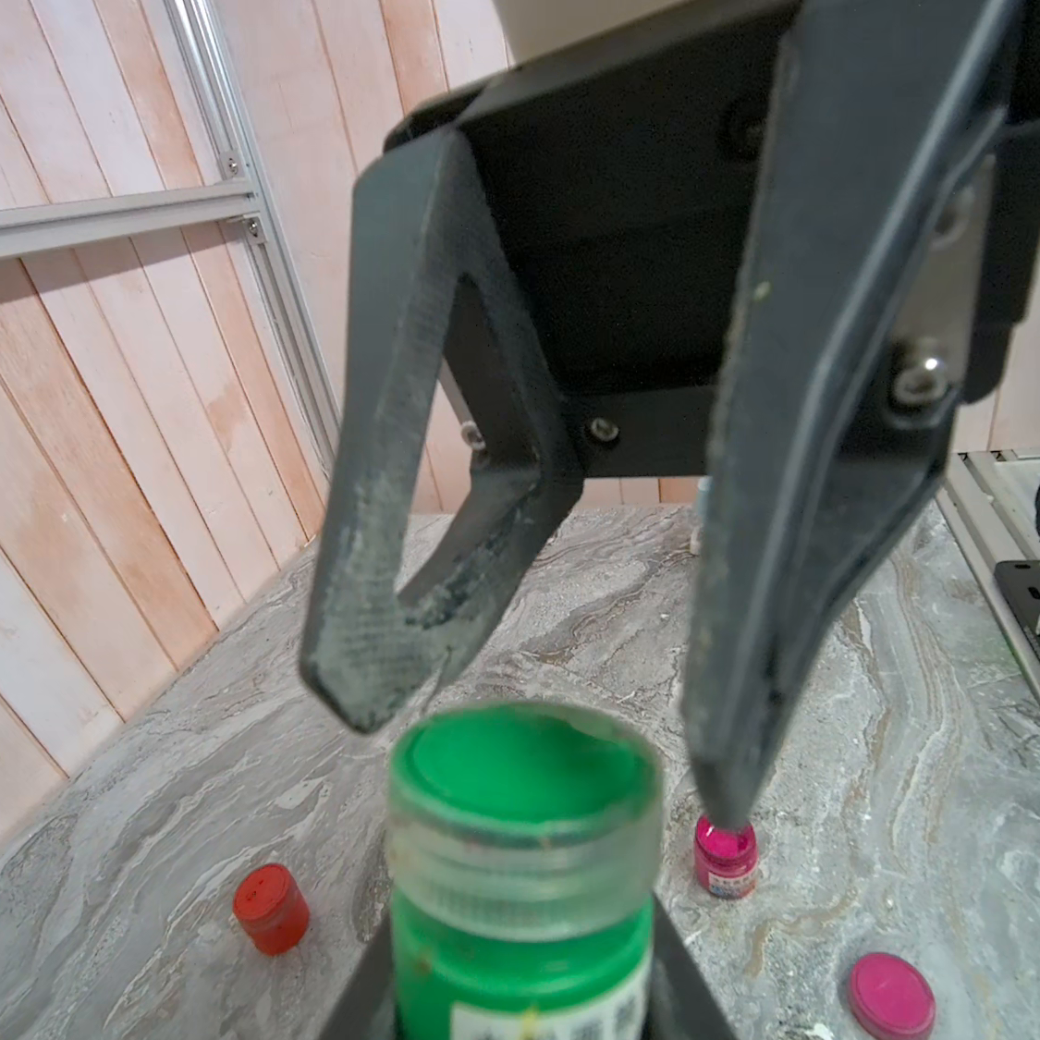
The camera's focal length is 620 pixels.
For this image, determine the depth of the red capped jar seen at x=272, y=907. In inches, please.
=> 13.4 in
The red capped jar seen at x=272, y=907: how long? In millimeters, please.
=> 46 mm
